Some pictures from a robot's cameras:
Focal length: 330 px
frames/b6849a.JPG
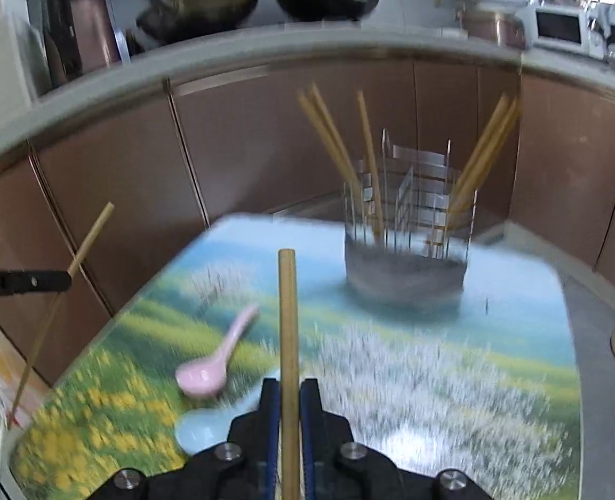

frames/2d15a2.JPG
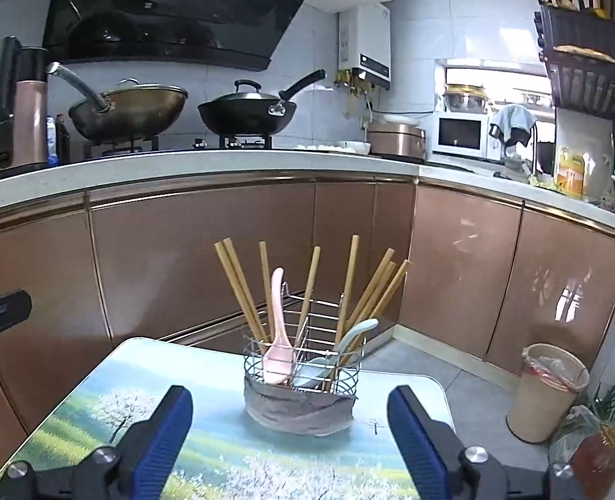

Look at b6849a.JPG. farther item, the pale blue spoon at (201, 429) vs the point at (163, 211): point at (163, 211)
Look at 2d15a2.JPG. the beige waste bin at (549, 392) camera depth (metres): 0.74
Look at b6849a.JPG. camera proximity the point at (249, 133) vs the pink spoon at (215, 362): pink spoon at (215, 362)
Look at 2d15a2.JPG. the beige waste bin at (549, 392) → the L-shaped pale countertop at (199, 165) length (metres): 1.13
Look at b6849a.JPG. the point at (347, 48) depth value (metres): 0.59
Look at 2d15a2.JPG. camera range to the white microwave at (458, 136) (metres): 1.56
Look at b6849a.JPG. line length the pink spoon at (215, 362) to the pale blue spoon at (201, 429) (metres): 0.08
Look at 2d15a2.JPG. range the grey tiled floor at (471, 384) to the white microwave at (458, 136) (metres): 1.24
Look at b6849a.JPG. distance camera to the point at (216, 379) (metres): 0.29
